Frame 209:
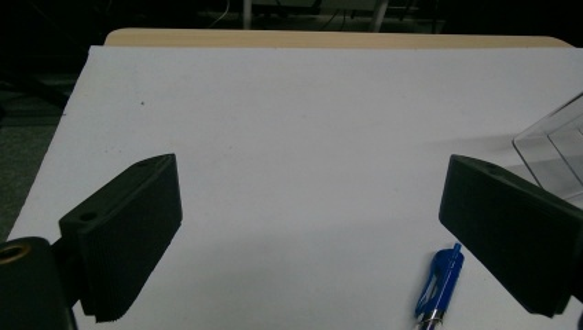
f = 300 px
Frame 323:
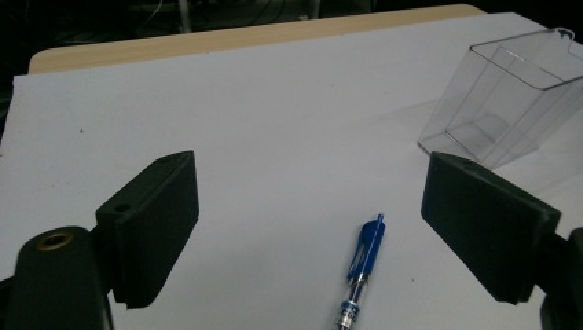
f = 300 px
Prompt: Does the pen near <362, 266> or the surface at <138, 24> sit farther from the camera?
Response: The surface at <138, 24>

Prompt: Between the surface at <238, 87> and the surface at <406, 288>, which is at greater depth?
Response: The surface at <238, 87>

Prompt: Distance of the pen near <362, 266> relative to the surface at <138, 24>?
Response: 162cm

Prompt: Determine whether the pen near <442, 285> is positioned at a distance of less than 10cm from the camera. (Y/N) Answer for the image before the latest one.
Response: N

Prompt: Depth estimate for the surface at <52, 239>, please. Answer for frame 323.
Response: 6cm

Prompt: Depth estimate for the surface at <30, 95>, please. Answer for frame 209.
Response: 116cm

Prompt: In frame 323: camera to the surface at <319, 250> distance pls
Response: 22cm

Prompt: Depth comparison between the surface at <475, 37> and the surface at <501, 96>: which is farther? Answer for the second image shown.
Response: The surface at <475, 37>

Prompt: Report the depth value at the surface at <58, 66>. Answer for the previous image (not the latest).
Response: 116cm

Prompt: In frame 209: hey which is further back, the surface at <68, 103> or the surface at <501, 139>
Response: The surface at <501, 139>

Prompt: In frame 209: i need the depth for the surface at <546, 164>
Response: 27cm

